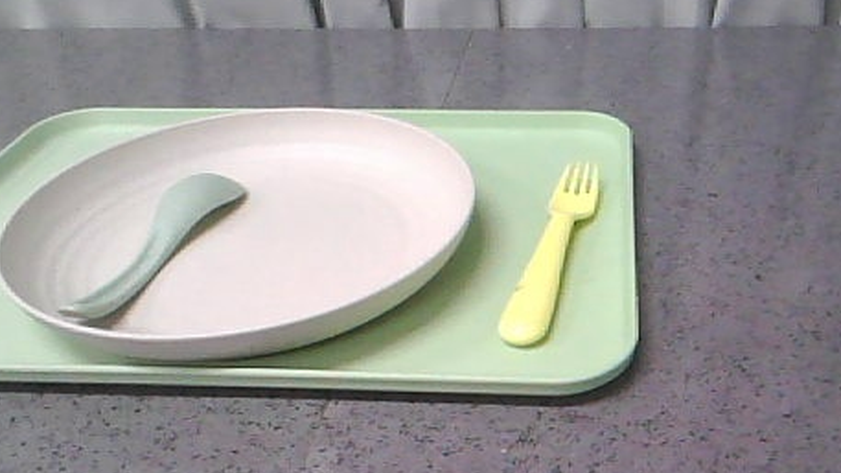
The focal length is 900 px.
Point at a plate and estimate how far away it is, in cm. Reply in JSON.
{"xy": [356, 210], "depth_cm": 48.6}
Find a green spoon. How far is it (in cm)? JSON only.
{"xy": [188, 201], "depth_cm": 47.2}
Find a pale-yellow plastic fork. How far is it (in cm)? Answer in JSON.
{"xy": [527, 313], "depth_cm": 40.0}
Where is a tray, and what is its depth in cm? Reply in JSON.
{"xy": [438, 345], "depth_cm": 39.5}
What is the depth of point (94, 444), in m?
0.356
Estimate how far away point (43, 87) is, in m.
0.666
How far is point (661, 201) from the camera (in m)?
0.496
